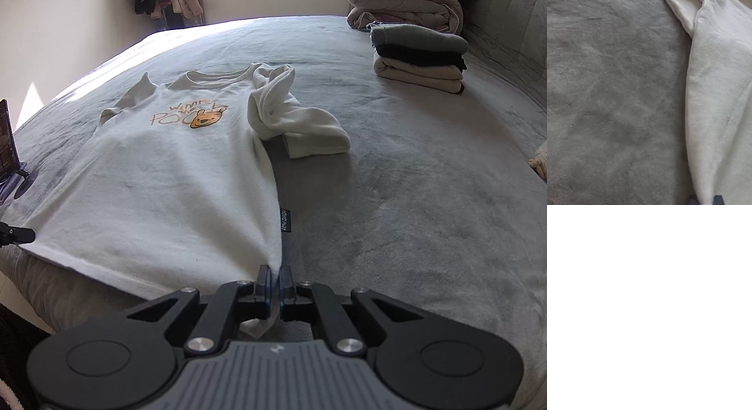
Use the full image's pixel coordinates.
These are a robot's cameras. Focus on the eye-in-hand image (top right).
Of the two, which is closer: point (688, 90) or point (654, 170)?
point (654, 170)

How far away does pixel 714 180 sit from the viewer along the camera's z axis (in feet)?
0.520

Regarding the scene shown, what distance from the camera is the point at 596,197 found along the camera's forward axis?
0.464 ft

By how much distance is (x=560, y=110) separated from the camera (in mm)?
168

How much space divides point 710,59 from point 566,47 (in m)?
0.135

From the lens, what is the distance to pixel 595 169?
5.97 inches

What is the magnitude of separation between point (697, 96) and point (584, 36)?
11.7 cm

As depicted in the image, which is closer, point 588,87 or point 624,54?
point 588,87

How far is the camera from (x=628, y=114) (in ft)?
0.612

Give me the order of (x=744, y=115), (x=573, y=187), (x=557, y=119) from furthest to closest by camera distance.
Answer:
(x=744, y=115), (x=557, y=119), (x=573, y=187)

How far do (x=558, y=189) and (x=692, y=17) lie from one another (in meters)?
0.239

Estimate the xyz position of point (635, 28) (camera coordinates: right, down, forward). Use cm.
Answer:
(-1.7, -7.7, 24.8)

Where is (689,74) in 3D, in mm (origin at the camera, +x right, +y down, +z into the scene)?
(34, -25, 215)

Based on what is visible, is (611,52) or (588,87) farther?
(611,52)

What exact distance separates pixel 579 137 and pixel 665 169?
0.213 feet

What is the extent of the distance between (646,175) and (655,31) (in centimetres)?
15.7

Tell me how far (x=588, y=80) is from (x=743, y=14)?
290mm

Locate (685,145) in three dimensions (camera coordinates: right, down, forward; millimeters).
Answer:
(28, 33, 188)

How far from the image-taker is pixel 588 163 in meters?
0.152

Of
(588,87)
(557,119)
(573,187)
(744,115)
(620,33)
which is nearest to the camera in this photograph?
(573,187)

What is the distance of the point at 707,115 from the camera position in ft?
0.627

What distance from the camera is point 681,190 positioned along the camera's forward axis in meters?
0.164

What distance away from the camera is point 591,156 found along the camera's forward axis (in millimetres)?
156
